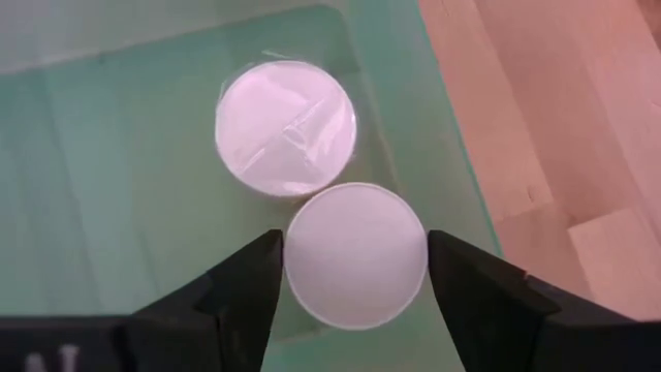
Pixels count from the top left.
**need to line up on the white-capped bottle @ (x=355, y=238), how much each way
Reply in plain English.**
Slide 0.2 cm to the left and 0.6 cm up.

